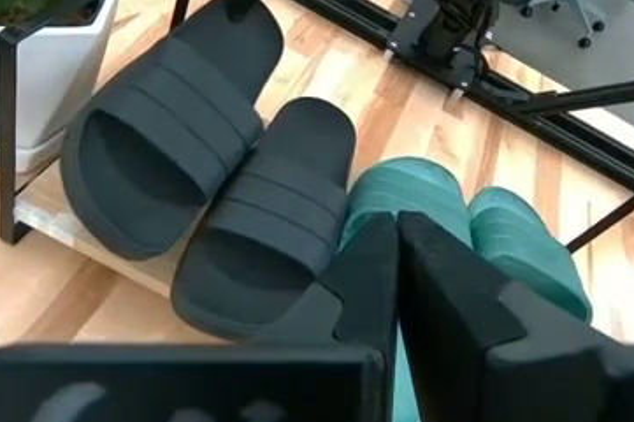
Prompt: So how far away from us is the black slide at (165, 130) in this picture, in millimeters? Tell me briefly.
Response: Close to 345mm.

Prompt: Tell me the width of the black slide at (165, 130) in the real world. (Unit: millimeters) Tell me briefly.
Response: Roughly 92mm.

